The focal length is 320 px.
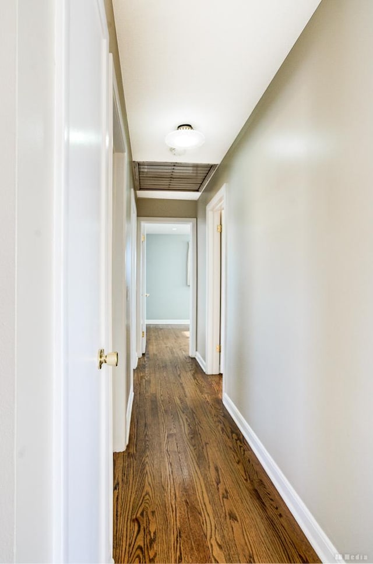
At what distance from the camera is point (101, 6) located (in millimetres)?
1010

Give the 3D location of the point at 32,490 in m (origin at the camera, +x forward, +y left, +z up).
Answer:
(0.44, 0.21, -0.28)

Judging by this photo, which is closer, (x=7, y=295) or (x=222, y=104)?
(x=7, y=295)

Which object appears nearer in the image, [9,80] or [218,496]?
[9,80]

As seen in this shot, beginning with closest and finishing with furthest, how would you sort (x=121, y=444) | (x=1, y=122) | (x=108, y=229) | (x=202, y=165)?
1. (x=1, y=122)
2. (x=108, y=229)
3. (x=121, y=444)
4. (x=202, y=165)

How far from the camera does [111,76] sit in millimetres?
1256

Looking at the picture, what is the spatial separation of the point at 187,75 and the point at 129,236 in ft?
4.13

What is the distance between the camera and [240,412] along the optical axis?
2566 millimetres

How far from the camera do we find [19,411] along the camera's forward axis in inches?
15.5

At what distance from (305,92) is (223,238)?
181cm

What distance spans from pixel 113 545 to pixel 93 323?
1121mm

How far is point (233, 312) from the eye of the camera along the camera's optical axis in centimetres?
282

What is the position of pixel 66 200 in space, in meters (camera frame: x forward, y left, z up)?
(0.59, 0.22, 0.15)

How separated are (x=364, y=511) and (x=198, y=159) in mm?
2989

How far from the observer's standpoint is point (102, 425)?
3.62 ft

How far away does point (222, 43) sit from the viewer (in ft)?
5.37

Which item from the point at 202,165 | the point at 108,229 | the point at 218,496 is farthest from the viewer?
the point at 202,165

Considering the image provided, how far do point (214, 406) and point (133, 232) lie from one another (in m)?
2.03

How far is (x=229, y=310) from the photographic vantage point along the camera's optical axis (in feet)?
9.75

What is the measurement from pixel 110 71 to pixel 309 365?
1490 mm

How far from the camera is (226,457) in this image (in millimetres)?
2113

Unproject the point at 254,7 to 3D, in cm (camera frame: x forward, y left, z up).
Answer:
(142, -30, 121)
